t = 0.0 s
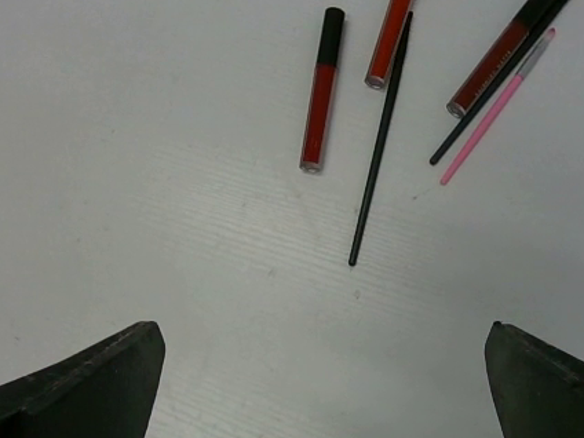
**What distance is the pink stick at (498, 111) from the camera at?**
Roughly 12.7 inches.

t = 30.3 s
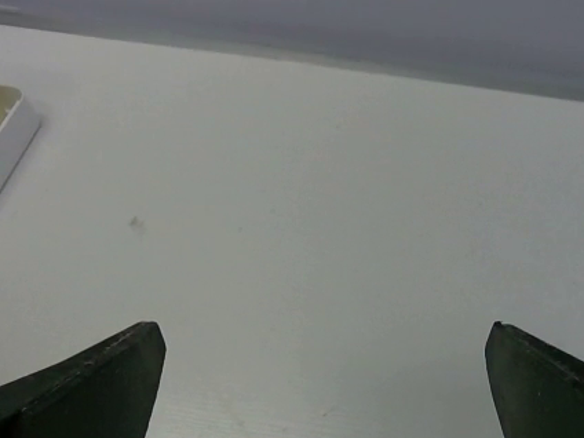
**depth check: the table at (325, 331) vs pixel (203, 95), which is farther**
I'd go with pixel (203, 95).

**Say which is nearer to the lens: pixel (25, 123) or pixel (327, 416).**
Pixel (327, 416) is closest.

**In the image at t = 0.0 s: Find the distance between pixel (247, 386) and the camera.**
12.5 inches, roughly.

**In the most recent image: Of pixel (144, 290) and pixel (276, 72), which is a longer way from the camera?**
Probably pixel (276, 72).

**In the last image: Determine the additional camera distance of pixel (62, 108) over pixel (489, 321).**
by 6.9 inches

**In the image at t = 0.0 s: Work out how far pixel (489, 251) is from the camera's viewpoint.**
It's roughly 12.2 inches from the lens.

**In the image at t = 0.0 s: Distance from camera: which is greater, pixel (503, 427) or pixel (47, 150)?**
Pixel (47, 150) is the more distant one.

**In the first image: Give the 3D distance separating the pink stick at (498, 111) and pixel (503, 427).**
roughly 9.4 inches

